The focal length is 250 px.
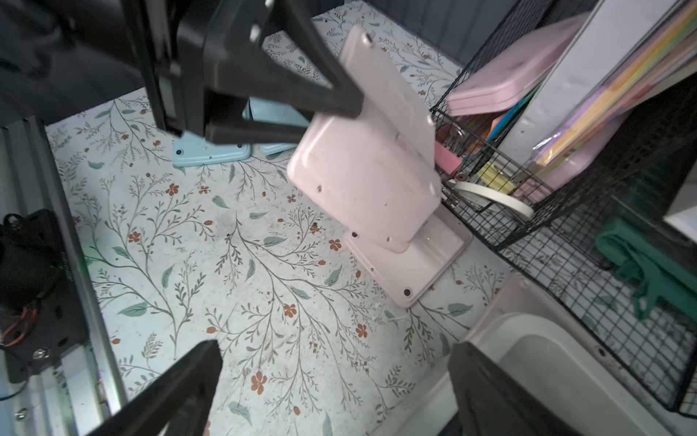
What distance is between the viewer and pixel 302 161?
146 millimetres

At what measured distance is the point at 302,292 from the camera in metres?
0.31

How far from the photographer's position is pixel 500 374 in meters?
0.08

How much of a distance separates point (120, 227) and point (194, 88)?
338mm

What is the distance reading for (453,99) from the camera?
1.072 feet

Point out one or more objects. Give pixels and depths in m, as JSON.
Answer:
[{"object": "pink calculator", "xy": [376, 162], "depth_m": 0.164}]

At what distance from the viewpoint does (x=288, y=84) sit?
11.1cm

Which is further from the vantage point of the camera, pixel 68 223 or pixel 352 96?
pixel 68 223

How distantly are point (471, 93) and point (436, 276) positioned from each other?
0.21m

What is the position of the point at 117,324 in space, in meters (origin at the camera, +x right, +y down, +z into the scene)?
(-0.270, 0.116, 0.276)

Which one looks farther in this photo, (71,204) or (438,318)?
(71,204)

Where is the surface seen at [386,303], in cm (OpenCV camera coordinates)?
(4.6, 9.9, 31.0)

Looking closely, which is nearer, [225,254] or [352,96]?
[352,96]

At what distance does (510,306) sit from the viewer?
0.30m

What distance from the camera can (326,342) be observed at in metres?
0.29

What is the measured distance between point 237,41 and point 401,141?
0.379 feet

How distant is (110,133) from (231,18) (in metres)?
0.47

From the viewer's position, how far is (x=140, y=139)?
0.39 meters
